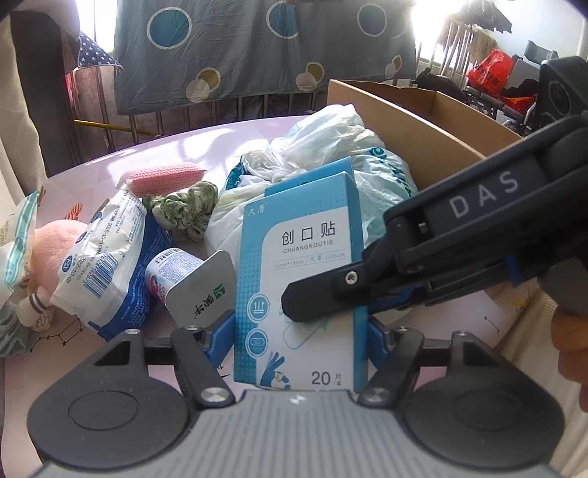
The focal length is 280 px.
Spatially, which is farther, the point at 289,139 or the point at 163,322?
the point at 289,139

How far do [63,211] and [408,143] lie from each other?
49.6 centimetres

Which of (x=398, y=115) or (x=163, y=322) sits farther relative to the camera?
(x=398, y=115)

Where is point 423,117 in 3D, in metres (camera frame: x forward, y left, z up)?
(0.513, -0.286, 0.298)

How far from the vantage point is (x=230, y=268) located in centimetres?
20.9

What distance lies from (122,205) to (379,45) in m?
1.717

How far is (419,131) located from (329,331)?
25.8 centimetres

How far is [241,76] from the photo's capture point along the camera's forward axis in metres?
1.179

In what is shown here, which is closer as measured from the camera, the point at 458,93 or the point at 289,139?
the point at 289,139

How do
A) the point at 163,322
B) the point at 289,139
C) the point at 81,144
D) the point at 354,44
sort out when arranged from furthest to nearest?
the point at 354,44 > the point at 81,144 > the point at 289,139 > the point at 163,322

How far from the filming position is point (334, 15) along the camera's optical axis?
1.056 m

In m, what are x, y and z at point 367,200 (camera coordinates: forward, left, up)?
(0.212, -0.057, 0.040)

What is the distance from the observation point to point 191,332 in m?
0.098

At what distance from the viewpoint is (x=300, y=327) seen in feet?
0.403

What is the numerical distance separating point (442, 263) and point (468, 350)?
0.118 feet

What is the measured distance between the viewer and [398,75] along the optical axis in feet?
4.744

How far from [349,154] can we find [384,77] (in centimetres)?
165.1

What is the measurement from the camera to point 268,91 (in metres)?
1.295

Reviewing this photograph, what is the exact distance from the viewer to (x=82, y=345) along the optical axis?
18.7 centimetres

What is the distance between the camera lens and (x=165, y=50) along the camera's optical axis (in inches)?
36.18

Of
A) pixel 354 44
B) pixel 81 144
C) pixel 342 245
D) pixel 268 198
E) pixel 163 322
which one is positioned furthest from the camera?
pixel 354 44

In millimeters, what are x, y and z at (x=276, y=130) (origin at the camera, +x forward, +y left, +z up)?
(480, 36, 225)

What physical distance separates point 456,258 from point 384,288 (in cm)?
3.2
